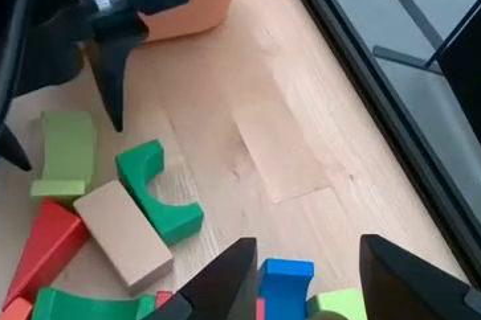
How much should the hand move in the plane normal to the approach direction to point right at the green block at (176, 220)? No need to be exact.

left: 6 cm / down: 6 cm

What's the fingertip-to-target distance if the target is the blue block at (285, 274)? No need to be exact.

15 cm

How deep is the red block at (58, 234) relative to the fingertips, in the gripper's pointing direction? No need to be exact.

11 cm

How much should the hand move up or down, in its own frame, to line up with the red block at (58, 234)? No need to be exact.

down: 5 cm

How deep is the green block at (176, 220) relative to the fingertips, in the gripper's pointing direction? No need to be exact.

14 cm

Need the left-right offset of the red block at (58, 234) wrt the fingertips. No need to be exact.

left: 12 cm

